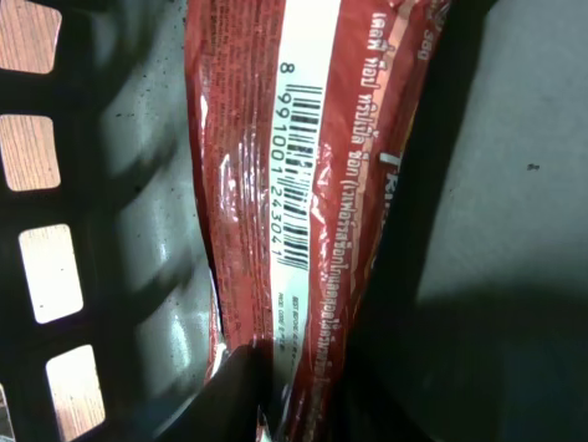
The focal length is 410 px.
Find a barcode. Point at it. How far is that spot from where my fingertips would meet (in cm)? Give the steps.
Where the fingertips would meet: at (289, 368), depth ≈ 9.5 cm
Barcode: at (295, 181), depth ≈ 6.9 cm
Forward = object depth - fingertip depth = 6.9 - 9.5 = -2.6 cm
Right of the fingertips ≈ 0.1 cm
Down from the fingertips ≈ -4.1 cm
Distance = √(forward² + right² + down²) = √((-2.6)² + 0.1² + (-4.1)²) = 4.9 cm
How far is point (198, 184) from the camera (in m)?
0.084
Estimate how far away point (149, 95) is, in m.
0.108
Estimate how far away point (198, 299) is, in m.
0.114
